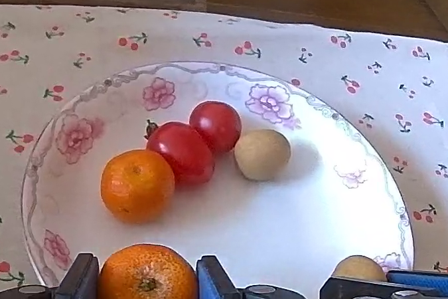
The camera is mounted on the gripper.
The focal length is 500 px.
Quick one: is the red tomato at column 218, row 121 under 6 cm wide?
Yep

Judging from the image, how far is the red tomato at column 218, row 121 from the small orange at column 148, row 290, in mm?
136

